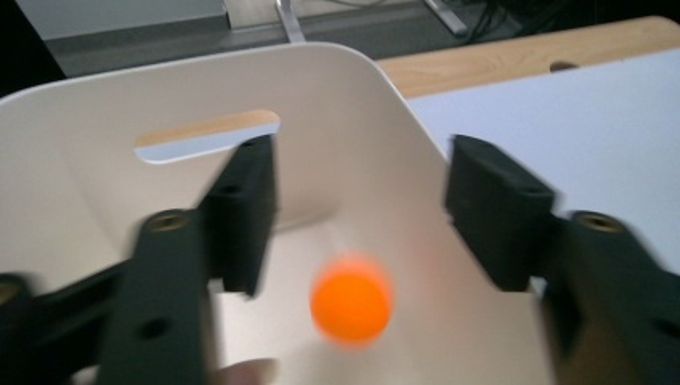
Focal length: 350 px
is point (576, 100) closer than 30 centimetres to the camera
nope
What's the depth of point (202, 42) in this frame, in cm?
153.3 centimetres
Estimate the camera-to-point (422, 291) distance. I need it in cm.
18.7 centimetres
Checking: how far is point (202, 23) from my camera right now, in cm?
156.5 centimetres
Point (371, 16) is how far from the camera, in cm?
176.6 centimetres
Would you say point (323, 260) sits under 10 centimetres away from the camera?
nope
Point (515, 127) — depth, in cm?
36.4 centimetres
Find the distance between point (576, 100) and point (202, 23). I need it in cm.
161.0 centimetres
